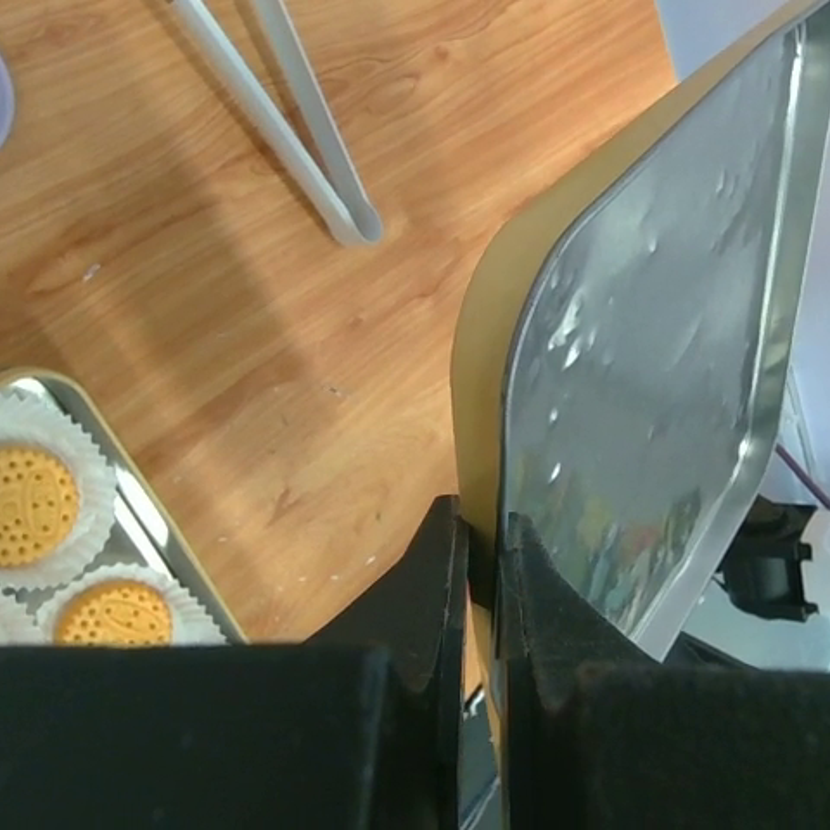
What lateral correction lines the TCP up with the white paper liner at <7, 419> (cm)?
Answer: left by 19.0 cm
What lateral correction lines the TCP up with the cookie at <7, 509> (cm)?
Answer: left by 19.4 cm
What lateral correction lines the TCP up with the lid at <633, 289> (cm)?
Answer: right by 3.3 cm
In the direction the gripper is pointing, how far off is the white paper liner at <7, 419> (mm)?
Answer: around 102 mm
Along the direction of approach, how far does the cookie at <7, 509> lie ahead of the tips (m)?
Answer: around 0.079 m
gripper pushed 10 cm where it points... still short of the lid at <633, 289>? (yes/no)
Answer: no
